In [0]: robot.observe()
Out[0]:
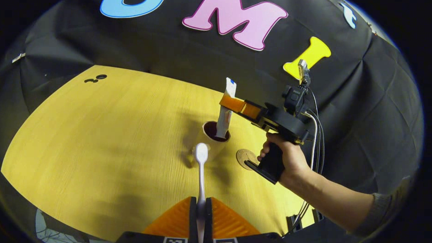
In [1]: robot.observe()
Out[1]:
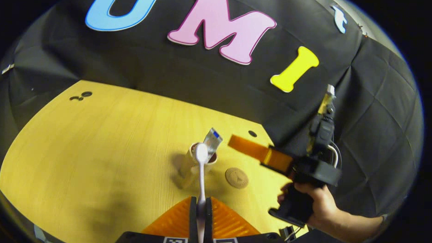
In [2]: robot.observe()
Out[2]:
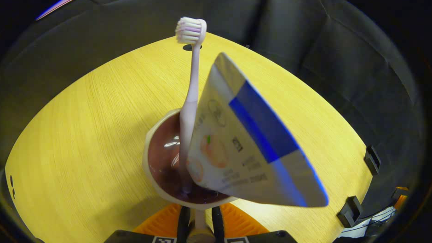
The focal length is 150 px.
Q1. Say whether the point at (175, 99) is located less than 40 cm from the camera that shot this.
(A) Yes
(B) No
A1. A

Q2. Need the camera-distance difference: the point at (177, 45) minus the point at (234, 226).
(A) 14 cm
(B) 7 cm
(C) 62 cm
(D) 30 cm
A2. D

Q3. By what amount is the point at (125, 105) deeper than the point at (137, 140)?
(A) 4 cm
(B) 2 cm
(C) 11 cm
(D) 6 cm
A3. A

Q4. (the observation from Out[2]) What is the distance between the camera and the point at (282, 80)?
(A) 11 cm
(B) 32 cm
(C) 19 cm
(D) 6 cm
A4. B

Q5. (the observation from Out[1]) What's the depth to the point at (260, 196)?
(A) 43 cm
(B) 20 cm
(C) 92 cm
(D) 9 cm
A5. A

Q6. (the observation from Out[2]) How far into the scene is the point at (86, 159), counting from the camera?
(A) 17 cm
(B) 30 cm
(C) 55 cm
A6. A

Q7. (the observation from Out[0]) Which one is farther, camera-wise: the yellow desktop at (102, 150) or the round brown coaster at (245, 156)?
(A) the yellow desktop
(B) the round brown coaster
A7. B

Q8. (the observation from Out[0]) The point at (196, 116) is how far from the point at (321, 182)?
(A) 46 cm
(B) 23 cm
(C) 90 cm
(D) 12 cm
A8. A

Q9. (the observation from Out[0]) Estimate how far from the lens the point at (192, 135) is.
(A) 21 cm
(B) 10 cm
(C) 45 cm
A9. C

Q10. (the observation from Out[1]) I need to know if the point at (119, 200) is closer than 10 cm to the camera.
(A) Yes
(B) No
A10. B

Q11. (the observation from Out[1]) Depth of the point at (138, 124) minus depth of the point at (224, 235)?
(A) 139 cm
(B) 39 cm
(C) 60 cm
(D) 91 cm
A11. B

